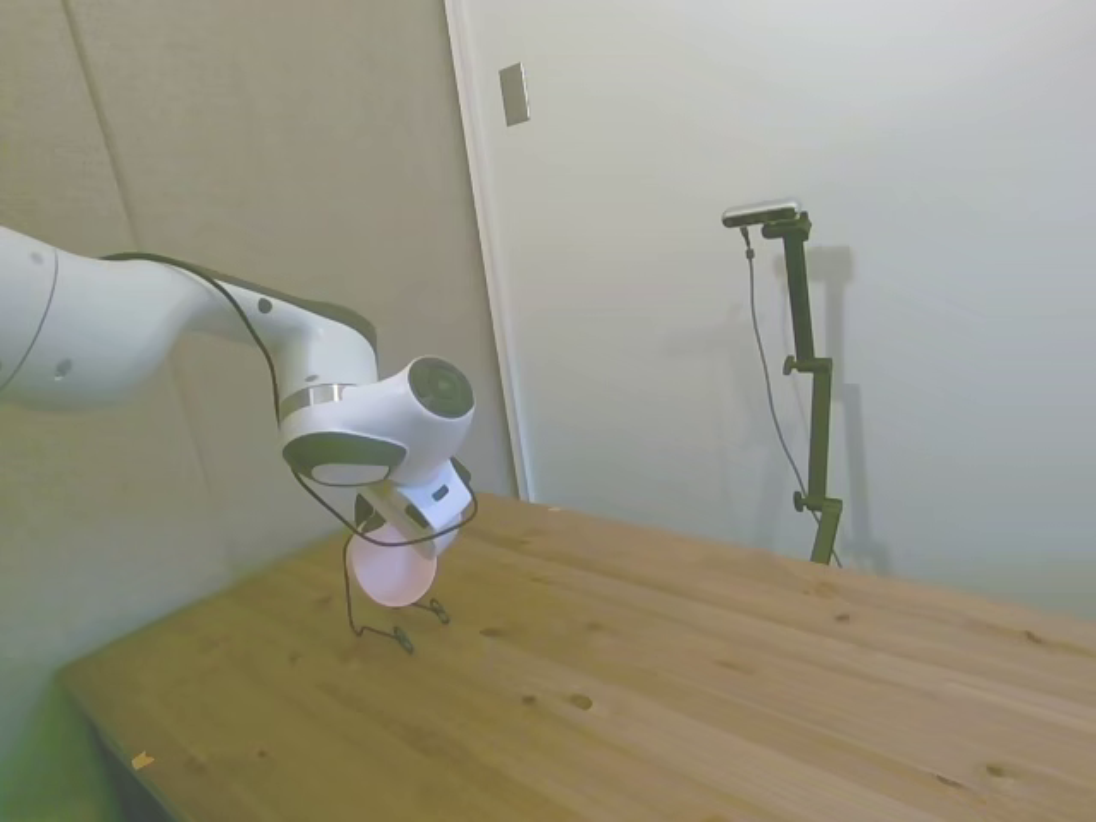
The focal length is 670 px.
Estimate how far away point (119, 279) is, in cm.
46.4
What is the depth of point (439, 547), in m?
0.758
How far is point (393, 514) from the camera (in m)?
0.782
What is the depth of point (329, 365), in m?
0.627
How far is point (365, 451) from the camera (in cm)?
61.0
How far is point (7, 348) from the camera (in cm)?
40.4
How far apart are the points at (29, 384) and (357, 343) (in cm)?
27.7
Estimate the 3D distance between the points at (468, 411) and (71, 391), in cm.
30.9
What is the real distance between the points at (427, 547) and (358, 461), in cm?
19.8
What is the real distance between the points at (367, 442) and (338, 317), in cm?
13.5
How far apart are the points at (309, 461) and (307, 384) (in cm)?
7.1
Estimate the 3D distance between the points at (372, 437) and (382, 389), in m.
0.045
